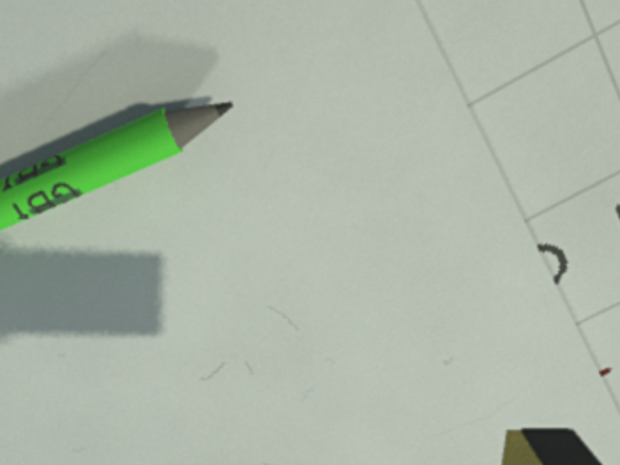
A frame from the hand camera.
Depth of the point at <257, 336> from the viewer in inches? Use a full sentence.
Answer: The distance from the camera to the point at <257, 336> is 6 inches.
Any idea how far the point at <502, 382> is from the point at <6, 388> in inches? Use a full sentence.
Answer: From the point at <502, 382> to the point at <6, 388> it is 4 inches.
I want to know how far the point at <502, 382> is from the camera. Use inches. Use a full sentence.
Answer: The distance between the lens and the point at <502, 382> is 7 inches.
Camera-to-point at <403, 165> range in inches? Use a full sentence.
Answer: From the look of it, the point at <403, 165> is 6 inches from the camera.
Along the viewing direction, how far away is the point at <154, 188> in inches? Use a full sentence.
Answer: In camera coordinates, the point at <154, 188> has a depth of 6 inches.
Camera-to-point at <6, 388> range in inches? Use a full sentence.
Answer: In this image, the depth of the point at <6, 388> is roughly 6 inches.
